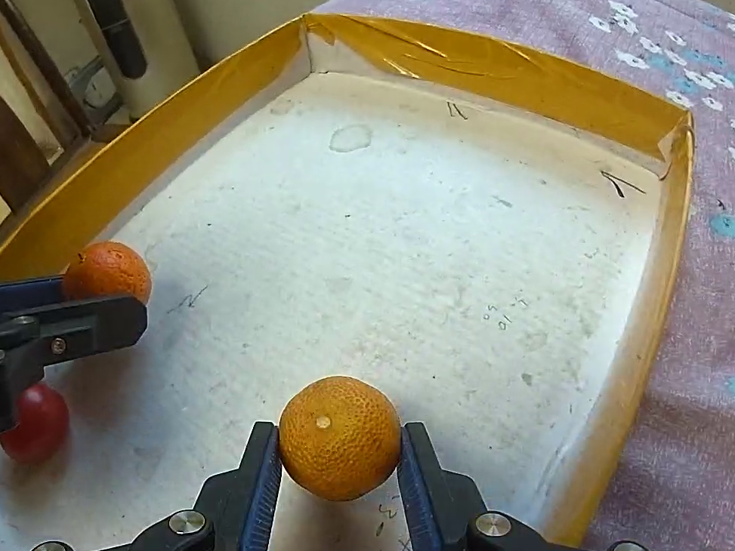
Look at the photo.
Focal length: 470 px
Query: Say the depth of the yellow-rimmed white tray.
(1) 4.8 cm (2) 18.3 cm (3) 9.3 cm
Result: (2)
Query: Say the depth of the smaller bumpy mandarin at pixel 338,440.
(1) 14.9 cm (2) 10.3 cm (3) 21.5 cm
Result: (2)
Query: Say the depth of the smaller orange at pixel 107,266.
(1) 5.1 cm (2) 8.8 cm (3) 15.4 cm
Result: (3)
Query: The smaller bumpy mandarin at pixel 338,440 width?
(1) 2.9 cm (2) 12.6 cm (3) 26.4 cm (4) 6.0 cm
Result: (1)
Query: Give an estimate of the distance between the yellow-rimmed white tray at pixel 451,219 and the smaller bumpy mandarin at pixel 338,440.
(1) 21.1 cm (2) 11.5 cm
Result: (2)
